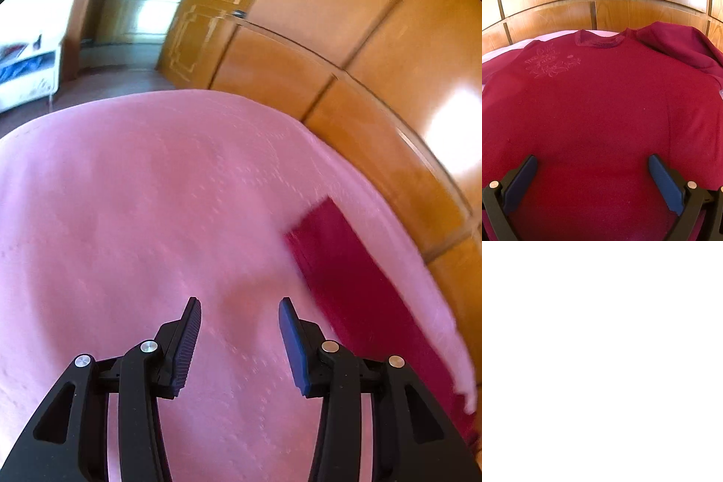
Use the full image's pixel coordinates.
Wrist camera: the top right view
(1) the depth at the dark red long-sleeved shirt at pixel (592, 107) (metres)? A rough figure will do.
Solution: That's 0.15 metres.
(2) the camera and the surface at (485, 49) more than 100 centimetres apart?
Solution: no
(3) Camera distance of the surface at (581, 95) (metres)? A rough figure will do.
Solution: Around 0.17 metres.
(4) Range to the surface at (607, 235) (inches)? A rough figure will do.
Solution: 3 inches, roughly.
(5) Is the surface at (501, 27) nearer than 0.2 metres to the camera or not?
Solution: no
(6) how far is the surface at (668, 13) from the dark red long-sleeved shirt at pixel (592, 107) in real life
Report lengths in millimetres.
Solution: Around 472 millimetres, point to point.
